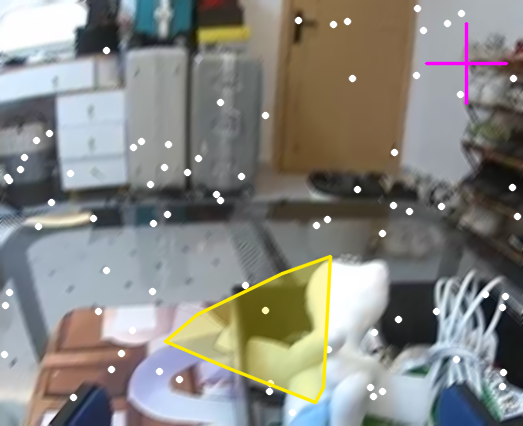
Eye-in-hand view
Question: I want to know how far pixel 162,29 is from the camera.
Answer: Depth: 5.5 ft.

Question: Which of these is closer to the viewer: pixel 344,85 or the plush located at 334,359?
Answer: The plush located at 334,359 is nearer the lens.

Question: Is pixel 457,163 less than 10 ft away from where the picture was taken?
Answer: Yes

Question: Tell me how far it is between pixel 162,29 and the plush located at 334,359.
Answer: I'd say 6.1 ft.

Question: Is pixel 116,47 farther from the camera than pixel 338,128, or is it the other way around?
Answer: Looks like pixel 338,128.

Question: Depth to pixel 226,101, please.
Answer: Pixel 226,101 sits about 5.9 ft away.

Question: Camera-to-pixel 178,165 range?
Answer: It's roughly 6.2 ft from the lens.

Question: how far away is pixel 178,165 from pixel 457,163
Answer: roughly 5.2 ft

